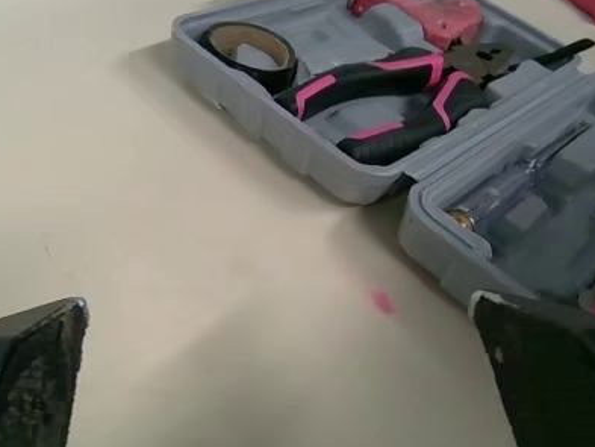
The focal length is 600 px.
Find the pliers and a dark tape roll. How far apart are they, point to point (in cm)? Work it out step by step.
Pliers: pixel (412, 70), depth ≈ 26.2 cm
Dark tape roll: pixel (223, 37), depth ≈ 24.9 cm
Offset across the image ≈ 8.4 cm
Depth offset = 26.2 - 24.9 = 1.3 cm
Total distance = √(offset across the image² + depth offset²) = √(8.4² + 1.3²) = 8.5 cm
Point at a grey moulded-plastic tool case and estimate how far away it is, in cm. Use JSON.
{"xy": [550, 241], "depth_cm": 21.8}
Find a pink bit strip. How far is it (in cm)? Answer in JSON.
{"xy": [311, 90], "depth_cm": 23.1}
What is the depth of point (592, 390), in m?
0.070
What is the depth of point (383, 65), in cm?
25.6
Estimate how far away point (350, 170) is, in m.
0.204
